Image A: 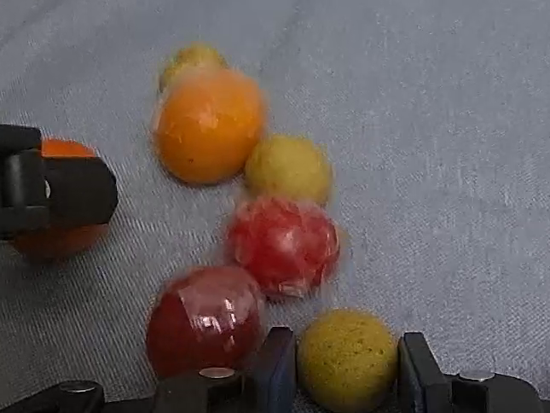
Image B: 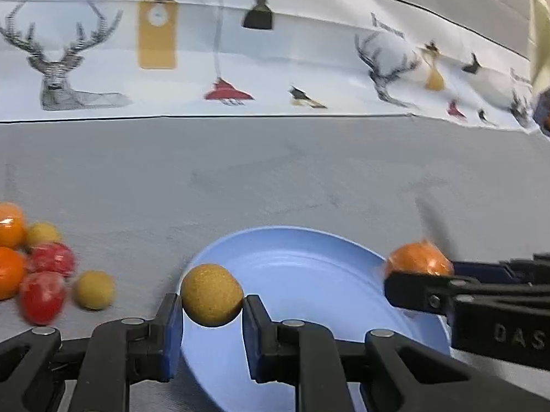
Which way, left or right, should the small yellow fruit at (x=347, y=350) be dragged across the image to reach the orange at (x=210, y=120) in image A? left
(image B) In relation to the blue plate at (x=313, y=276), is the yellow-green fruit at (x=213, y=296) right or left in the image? left
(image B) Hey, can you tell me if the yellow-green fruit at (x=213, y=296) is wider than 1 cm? Yes
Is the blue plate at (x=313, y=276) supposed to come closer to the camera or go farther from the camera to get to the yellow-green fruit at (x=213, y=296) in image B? closer
